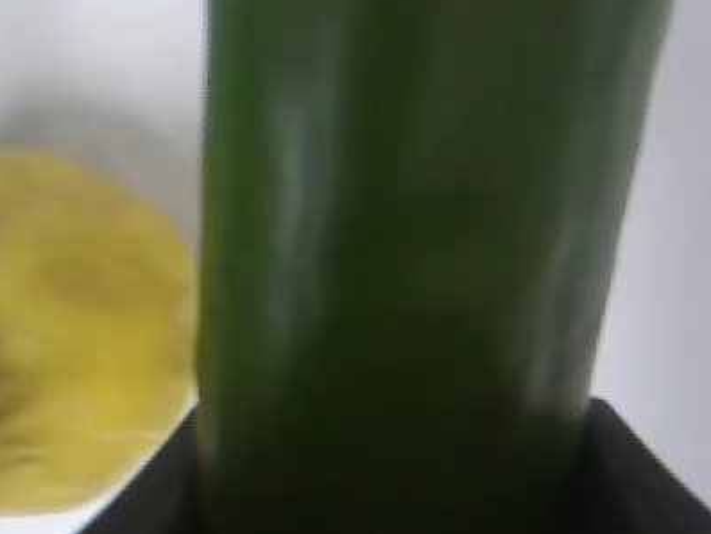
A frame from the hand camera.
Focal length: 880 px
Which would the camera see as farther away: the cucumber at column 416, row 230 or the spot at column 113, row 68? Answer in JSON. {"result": "spot at column 113, row 68"}
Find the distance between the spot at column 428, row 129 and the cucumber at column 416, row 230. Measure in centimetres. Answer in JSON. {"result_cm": 0.9}
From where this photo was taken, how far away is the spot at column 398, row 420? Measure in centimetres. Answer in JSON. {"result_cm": 8.6}
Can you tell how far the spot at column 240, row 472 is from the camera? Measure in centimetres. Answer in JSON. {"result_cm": 9.1}
